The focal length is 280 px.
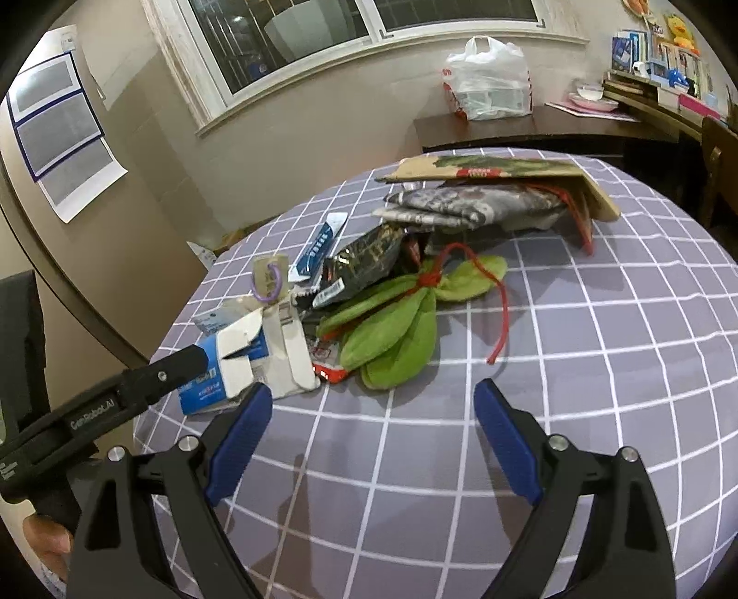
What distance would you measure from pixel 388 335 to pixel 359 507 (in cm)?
8.5

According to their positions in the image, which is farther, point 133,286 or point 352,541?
point 133,286

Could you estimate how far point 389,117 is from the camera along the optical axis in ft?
2.85

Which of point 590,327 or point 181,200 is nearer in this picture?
point 590,327

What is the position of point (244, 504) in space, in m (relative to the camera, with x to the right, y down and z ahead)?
(-0.069, 0.108, 0.117)

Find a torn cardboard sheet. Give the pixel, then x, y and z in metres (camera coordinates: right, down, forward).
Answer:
(498,173), at (0.079, -0.083, 0.149)

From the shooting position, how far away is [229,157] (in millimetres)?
993

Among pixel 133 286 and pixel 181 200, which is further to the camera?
pixel 181 200

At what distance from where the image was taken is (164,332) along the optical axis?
2.391 ft

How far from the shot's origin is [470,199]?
0.438 feet

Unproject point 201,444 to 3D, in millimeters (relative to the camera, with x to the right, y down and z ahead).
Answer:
(-50, 40, 66)

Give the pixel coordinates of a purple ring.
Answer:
(272, 281)

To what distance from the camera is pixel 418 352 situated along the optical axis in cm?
13.6

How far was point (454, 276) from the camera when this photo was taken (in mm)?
173

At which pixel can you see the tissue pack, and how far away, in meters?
(217, 369), 0.158 meters

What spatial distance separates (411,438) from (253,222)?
53.18 inches

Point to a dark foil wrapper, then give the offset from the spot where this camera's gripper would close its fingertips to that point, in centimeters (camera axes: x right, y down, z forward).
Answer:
(365,258), offset (-0.4, -6.5, 3.3)

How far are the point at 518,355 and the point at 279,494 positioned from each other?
0.470 ft

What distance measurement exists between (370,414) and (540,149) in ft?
2.35

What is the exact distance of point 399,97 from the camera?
806 millimetres

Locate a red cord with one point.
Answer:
(503, 318)

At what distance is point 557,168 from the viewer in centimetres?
13.9
